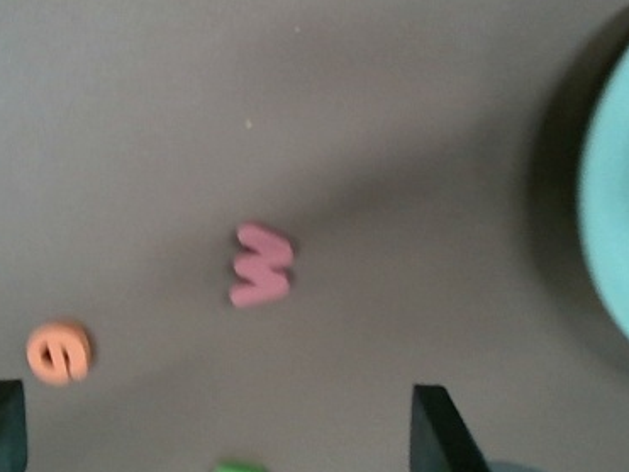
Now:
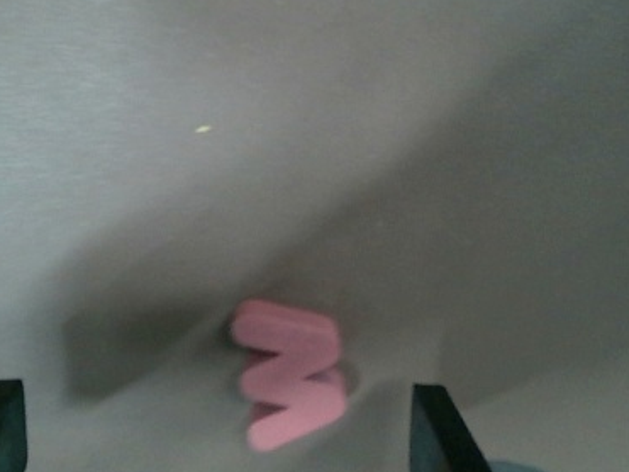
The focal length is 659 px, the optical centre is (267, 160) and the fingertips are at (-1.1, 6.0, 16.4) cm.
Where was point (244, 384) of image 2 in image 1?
[235, 266]
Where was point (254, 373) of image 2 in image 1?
[242, 261]
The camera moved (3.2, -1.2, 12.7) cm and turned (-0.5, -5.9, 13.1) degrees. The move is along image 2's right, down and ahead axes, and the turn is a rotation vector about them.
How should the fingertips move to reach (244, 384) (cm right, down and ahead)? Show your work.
In image 1: (235, 266)
Lens distortion: small
Without the rotation = (235, 266) rotated by (0.5, 5.9, -13.1) degrees = (327, 257)
Disparity in y = 257 - 384 = -127 px
Pixels from centre = 257 - 160 = 97 px
Depth = (focal length * move down - pixels from centre * move ahead) / disparity = (659 * (-1.2) - 97 * 12.7) / (-127) = (-790.8 - 1231.9) / (-127) = -2022.7 / (-127) = 15.9 cm
Right of the camera = (x - centre x) * depth / focal length = (244 - 267) * 15.9 / 659 = -0.6 cm
Down from the camera = (y - centre y) * depth / focal length = (384 - 160) * 15.9 / 659 = 5.4 cm
From the fingertips = (right, down, depth) - fingertips = (-0.6, 5.4, 15.9) - (-1.1, 6.0, 16.4) = (0.5, -0.6, -0.5) cm
Is that point where the fingertips would close? yes
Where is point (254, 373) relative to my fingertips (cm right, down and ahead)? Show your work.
In image 1: (242, 261)
Lens distortion: small
Without the rotation = (242, 261) rotated by (0.5, 5.9, -13.1) degrees = (332, 251)
Disparity in y = 251 - 373 = -122 px
Pixels from centre = 251 - 160 = 91 px
Depth = (focal length * move down - pixels from centre * move ahead) / disparity = (659 * (-1.2) - 91 * 12.7) / (-122) = (-790.8 - 1155.7) / (-122) = -1946.5 / (-122) = 16.0 cm
Right of the camera = (x - centre x) * depth / focal length = (254 - 267) * 16.0 / 659 = -0.3 cm
Down from the camera = (y - centre y) * depth / focal length = (373 - 160) * 16.0 / 659 = 5.2 cm
From the fingertips = (right, down, depth) - fingertips = (-0.3, 5.2, 16.0) - (-1.1, 6.0, 16.4) = (0.8, -0.8, -0.4) cm
Is that point where the fingertips would close? yes
